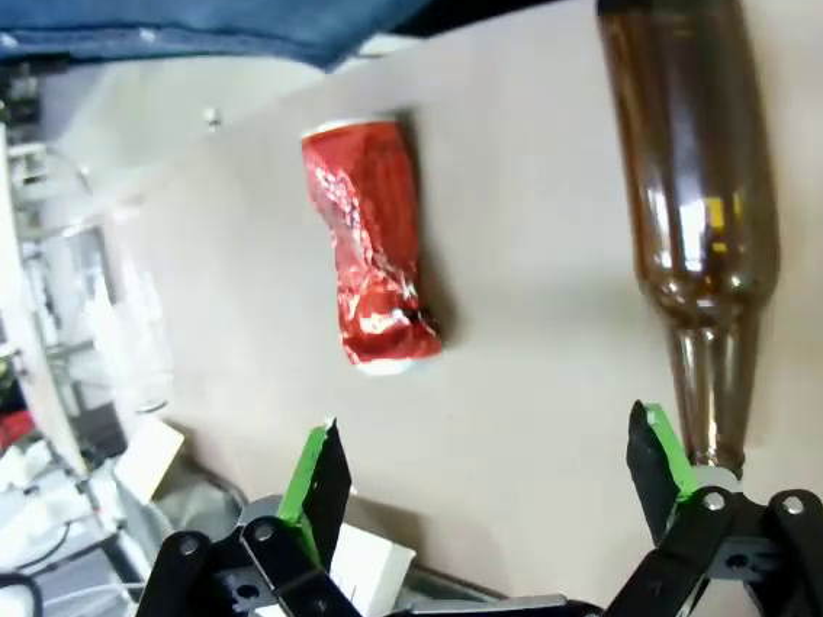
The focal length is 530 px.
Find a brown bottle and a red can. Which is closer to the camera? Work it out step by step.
Brown bottle: pixel (675, 39), depth ≈ 14.3 cm
Red can: pixel (356, 160), depth ≈ 23.6 cm
Depths: 14.3 < 23.6
Closer: brown bottle
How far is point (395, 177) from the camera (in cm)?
25.1
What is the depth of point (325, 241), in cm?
32.6
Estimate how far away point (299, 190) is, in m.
0.327
